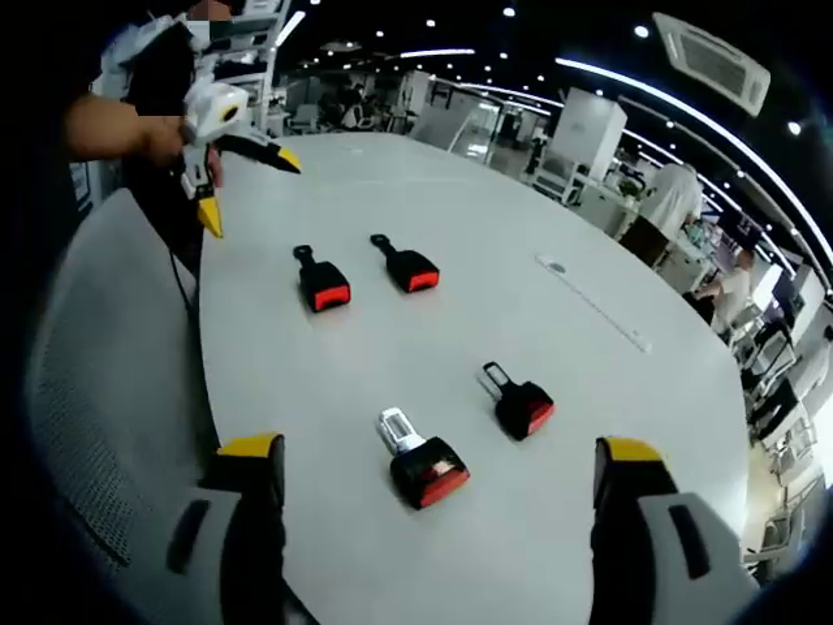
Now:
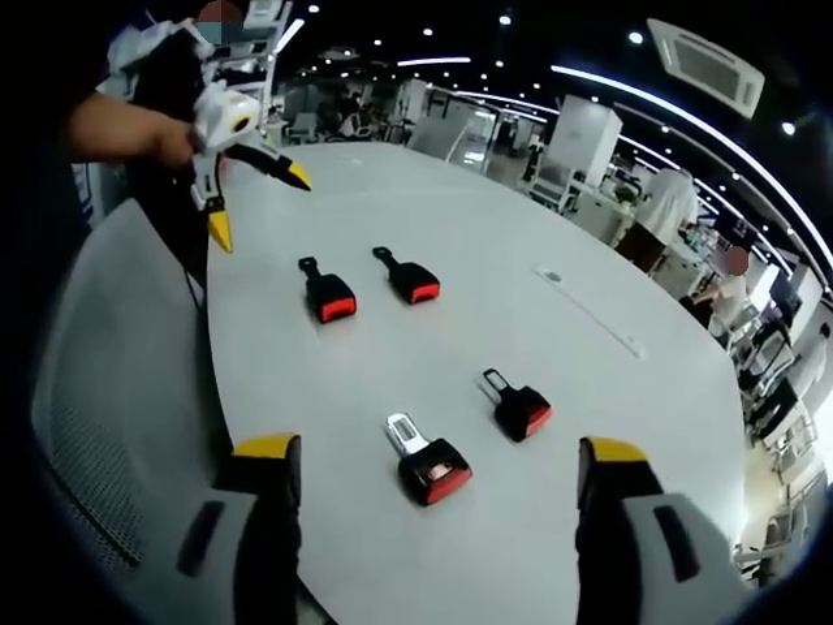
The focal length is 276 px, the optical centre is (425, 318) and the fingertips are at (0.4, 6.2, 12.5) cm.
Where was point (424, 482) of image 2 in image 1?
[418, 484]
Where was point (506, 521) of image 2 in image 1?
[507, 524]
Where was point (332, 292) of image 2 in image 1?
[326, 280]
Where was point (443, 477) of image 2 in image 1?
[438, 478]
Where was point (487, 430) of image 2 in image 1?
[487, 427]
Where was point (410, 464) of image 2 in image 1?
[403, 463]
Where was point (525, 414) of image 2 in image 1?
[527, 411]
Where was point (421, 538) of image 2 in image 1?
[414, 541]
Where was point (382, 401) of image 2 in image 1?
[375, 396]
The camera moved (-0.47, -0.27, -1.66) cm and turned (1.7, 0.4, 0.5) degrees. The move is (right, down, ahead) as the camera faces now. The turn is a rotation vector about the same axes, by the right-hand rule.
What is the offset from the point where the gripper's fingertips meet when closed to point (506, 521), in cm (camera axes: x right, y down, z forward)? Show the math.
Match in image 1: (507, 524)
Lens distortion: large, but it has little effect on this depth
Without the rotation = (507, 524) rotated by (-1.7, -0.4, -0.5) degrees = (509, 536)
Disparity in y = 536 - 521 = 15 px
Pixels from centre = 536 - 318 = 218 px
Depth = (focal length * move down - pixels from centre * move ahead) / disparity = (276 * (-0.27) - 218 * (-1.66)) / 15 = (-74.52 - (-361.88)) / 15 = 287.36 / 15 = 19.2 cm
Right of the camera: about 7.4 cm
Down from the camera: about 18.3 cm
From the fingertips = (right, down, depth) - fingertips = (7.4, 18.3, 19.2) - (0.4, 6.2, 12.5) = (7.0, 12.1, 6.7) cm
Between the fingers? no
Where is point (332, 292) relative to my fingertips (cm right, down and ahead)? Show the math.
Match in image 1: (326, 280)
Lens distortion: small
Without the rotation = (326, 280) rotated by (-1.7, -0.4, -0.5) degrees = (324, 289)
Disparity in x = 324 - 332 = -8 px, too small to triangulate
Depth by eye: about 31.6 cm
Right of the camera: about -11.1 cm
Down from the camera: about -3.2 cm
From the fingertips = (right, down, depth) - fingertips = (-11.1, -3.2, 31.6) - (0.4, 6.2, 12.5) = (-11.5, -9.4, 19.1) cm
Between the fingers? no
